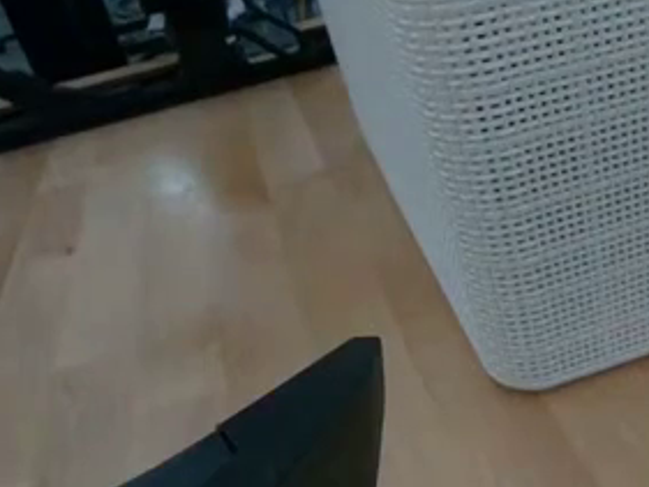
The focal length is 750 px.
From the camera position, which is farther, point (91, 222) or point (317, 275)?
point (91, 222)

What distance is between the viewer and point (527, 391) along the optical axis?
0.310 metres

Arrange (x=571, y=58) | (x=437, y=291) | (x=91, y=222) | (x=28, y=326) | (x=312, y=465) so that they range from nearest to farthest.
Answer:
(x=312, y=465), (x=571, y=58), (x=437, y=291), (x=28, y=326), (x=91, y=222)

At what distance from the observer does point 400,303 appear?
1.278ft

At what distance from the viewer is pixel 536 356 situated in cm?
29.7

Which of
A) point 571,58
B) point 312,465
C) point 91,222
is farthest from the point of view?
point 91,222

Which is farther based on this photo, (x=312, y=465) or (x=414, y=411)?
(x=414, y=411)

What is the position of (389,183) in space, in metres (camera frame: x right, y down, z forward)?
(0.044, -0.039, 0.495)

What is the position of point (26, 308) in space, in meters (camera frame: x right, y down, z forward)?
(-0.173, 0.039, 0.489)

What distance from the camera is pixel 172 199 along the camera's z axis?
22.81 inches

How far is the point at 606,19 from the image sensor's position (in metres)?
0.220

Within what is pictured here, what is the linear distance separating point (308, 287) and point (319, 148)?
0.646ft

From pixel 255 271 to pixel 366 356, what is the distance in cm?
36.0

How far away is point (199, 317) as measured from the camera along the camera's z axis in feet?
1.403

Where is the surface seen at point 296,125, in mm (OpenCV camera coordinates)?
(-20, -99, 650)

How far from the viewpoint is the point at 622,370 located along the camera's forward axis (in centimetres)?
30.4

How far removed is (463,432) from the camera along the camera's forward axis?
0.301 meters

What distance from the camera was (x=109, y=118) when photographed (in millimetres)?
754

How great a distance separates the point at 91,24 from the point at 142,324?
2.309ft

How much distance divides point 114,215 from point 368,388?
0.511 m

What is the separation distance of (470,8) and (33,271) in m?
0.398

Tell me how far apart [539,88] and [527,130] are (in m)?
0.015

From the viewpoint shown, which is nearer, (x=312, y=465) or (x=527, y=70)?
(x=312, y=465)
